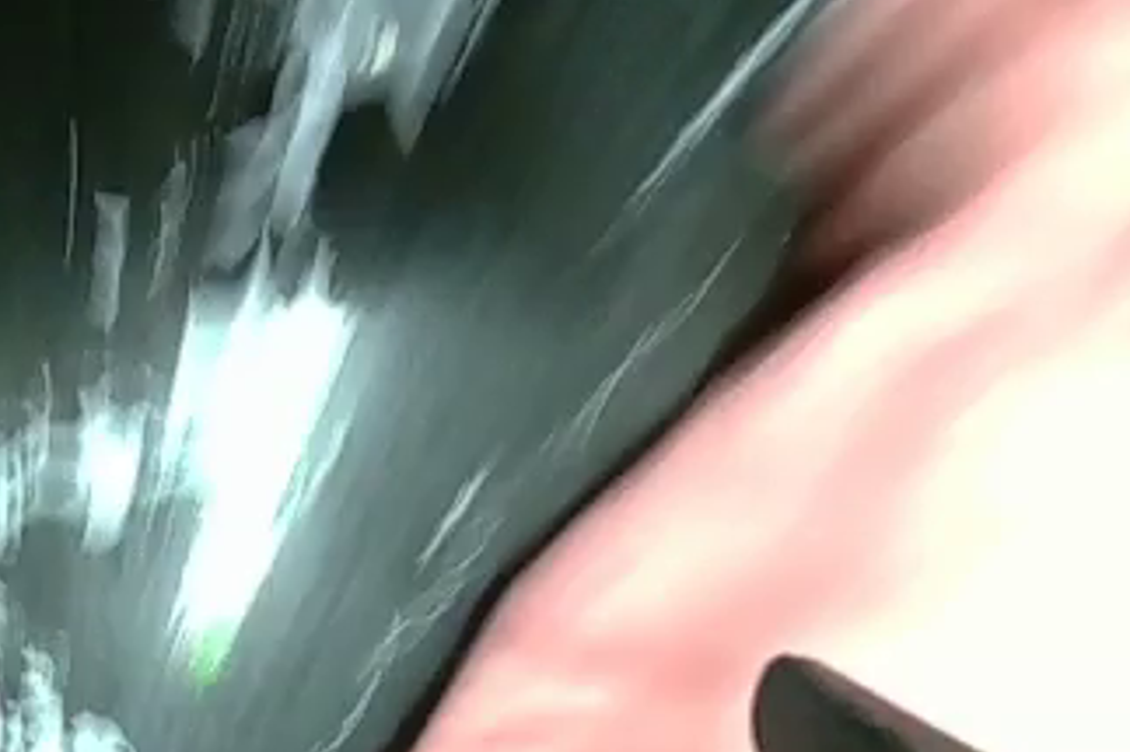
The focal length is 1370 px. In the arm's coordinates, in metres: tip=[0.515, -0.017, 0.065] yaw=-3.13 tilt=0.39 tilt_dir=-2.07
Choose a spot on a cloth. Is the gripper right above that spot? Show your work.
Cloth: pixel (1121, 473)
Where the gripper would land: (317, 500)
Gap right in the picture ~ 0.119 m
Gap up in the picture ~ -0.003 m
Picture right, in the arm's axes = (cos(yaw), sin(yaw)) = (cos(-3.13), sin(-3.13)) = (-1.000, -0.012)
Picture up, in the arm's axes = (-sin(yaw), cos(yaw)) = (0.012, -1.000)
Move = gap right * picture right + gap up * picture up = 0.119 * (-1.000, -0.012) + (-0.003) * (0.012, -1.000) = (-0.119, 0.002) m
Goal = tip + move = (0.515, -0.017) + (-0.119, 0.002) = (0.396, -0.015) m
Distance to move = sqrt((-0.119)**2 + 0.002**2) = 0.119 m
Lined up (within 0.02 m)? 0.119 >= 0.02, so no
